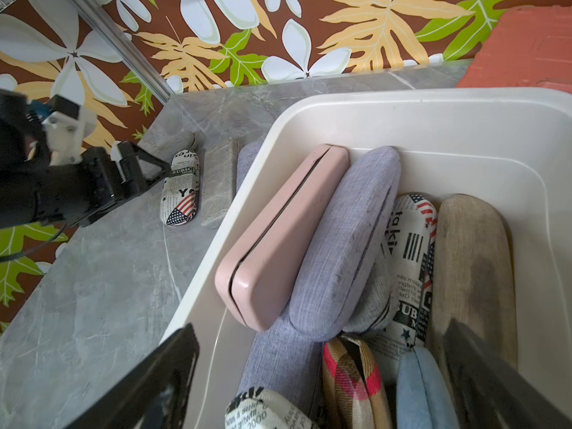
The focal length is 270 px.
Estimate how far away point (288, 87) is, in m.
0.587
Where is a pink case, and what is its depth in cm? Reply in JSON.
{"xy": [256, 271], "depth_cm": 16.9}
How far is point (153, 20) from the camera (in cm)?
61.5
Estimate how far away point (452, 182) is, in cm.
24.8
